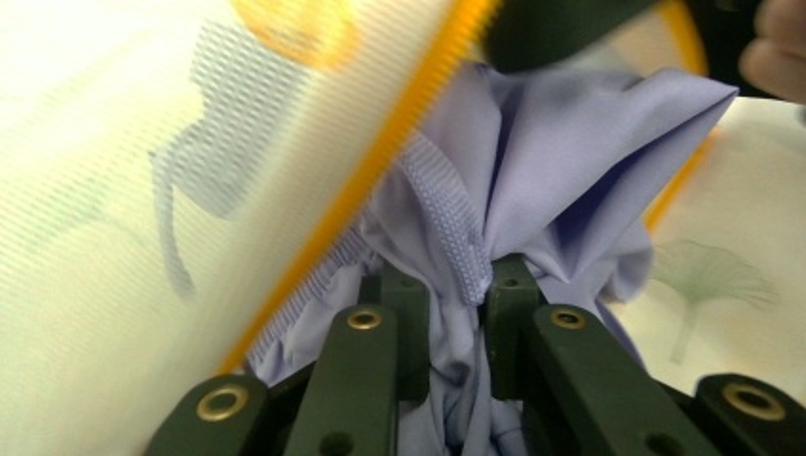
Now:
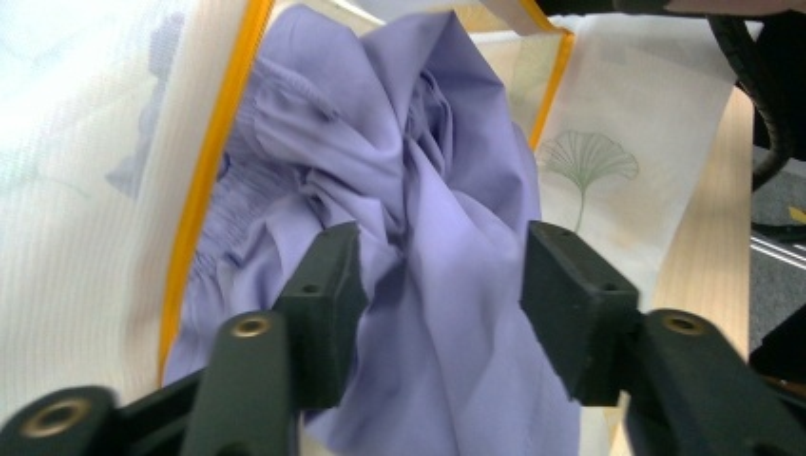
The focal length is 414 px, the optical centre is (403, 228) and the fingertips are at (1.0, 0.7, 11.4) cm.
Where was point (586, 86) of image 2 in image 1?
[722, 193]
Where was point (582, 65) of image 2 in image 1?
[723, 167]
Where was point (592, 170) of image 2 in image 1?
[710, 288]
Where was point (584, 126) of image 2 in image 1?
[708, 238]
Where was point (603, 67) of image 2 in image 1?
[751, 174]
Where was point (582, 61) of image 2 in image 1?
[724, 162]
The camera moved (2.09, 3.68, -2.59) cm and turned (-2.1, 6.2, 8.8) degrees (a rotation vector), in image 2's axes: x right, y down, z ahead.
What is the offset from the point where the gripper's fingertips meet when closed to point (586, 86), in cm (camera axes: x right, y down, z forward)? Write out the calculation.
In image 1: (722, 193)
Lens distortion: small
Without the rotation = (722, 193) rotated by (2.1, -6.2, -8.8) degrees = (648, 139)
Disparity in x = 648 − 586 = 62 px
Pixels from centre = 648 − 403 = 245 px
Depth = (focal length × move right − pixels from centre × move ahead) ÷ disparity = (414 × 2.09 − 245 × (-2.59)) ÷ 62 = (865.26 − (-634.55)) ÷ 62 = 1499.81 ÷ 62 = 24.2 cm
Right of the camera = (x − centre x) × depth ÷ focal length = (586 − 403) × 24.2 ÷ 414 = 10.7 cm
Down from the camera = (y − centre y) × depth ÷ focal length = (86 − 228) × 24.2 ÷ 414 = -8.3 cm
From the fingertips = (right, down, depth) − fingertips = (10.7, -8.3, 24.2) − (1.0, 0.7, 11.4) = (9.7, -9.0, 12.8) cm
Would closing now pinch that exact spot? no
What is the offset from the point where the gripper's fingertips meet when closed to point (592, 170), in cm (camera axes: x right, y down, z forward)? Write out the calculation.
In image 1: (710, 288)
Lens distortion: small
Without the rotation = (710, 288) rotated by (2.1, -6.2, -8.8) degrees = (649, 228)
Disparity in y = 228 − 170 = 58 px
Pixels from centre = 228 − 228 = 0 px
Depth = (focal length × move down − pixels from centre × move ahead) ÷ disparity = (414 × 3.68 − 0 × (-2.59)) ÷ 58 = (1523.52 − 0) ÷ 58 = 1523.52 ÷ 58 = 26.3 cm
Right of the camera = (x − centre x) × depth ÷ focal length = (592 − 403) × 26.3 ÷ 414 = 12.0 cm
Down from the camera = (y − centre y) × depth ÷ focal length = (170 − 228) × 26.3 ÷ 414 = -3.7 cm
From the fingertips = (right, down, depth) − fingertips = (12.0, -3.7, 26.3) − (1.0, 0.7, 11.4) = (11.0, -4.4, 14.9) cm
Would closing now pinch that exact spot? no
